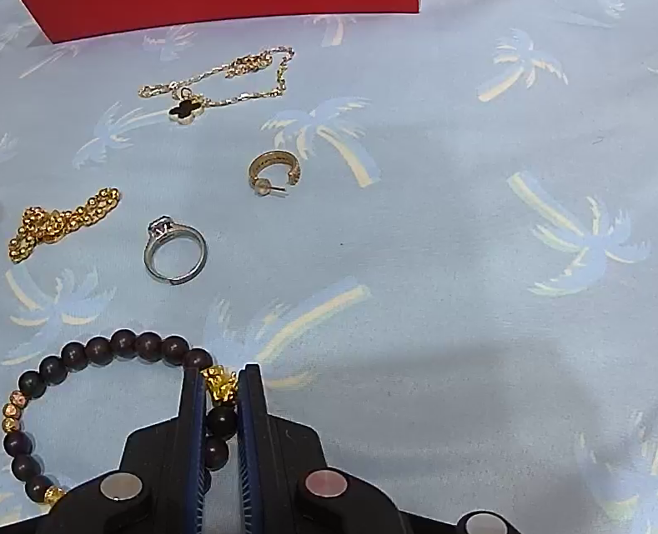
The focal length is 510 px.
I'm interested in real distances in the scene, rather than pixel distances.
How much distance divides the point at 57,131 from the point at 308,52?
0.411 feet

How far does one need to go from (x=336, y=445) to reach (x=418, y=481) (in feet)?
0.071

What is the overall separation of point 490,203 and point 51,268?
0.150 meters

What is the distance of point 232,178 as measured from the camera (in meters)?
0.177

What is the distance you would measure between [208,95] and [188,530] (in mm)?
187

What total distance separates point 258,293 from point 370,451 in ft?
0.184

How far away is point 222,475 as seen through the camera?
0.120m

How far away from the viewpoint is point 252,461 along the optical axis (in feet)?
0.278

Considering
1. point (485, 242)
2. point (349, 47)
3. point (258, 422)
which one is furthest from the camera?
point (349, 47)

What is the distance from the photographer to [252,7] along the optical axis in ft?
0.807

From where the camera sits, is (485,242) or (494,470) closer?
(494,470)

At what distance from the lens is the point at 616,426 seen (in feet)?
0.363

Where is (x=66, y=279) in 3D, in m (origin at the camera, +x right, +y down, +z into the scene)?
(-0.089, 0.005, 0.159)

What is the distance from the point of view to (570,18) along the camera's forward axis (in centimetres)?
21.7

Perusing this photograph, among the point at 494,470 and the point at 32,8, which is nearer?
the point at 494,470

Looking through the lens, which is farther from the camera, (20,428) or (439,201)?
(439,201)

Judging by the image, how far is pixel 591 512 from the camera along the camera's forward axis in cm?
10.0

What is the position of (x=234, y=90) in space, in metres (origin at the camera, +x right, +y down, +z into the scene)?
(-0.039, -0.077, 0.212)

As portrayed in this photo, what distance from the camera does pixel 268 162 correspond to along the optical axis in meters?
0.180

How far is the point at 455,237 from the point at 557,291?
0.035 metres

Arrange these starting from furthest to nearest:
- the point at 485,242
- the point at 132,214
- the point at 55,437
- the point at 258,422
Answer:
the point at 132,214, the point at 485,242, the point at 55,437, the point at 258,422

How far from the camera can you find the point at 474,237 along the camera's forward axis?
0.150m

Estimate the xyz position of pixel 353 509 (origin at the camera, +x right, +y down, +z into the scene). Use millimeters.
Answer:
(5, 36, 72)
